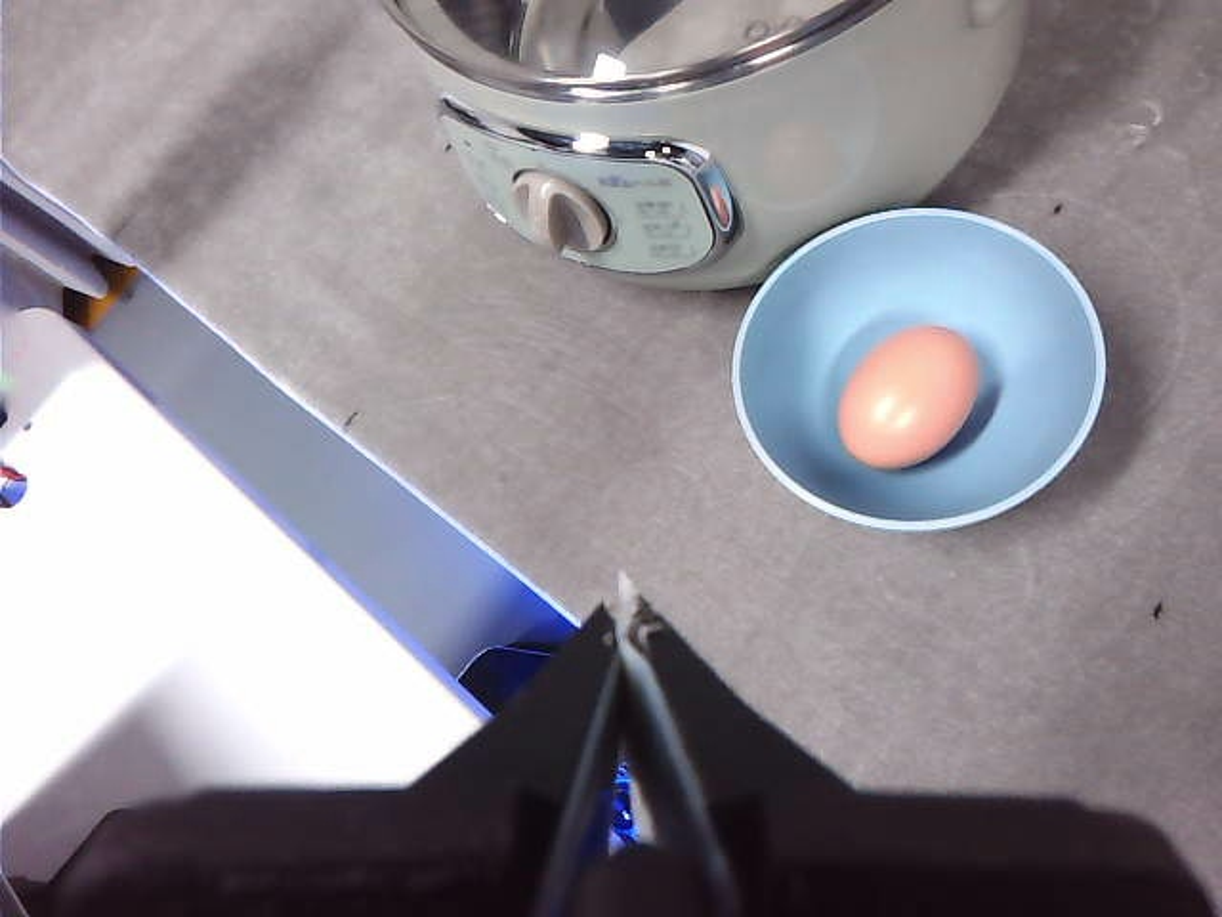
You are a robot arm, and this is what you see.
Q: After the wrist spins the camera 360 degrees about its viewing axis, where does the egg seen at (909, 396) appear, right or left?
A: right
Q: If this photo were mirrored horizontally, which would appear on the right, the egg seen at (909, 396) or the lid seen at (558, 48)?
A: the lid
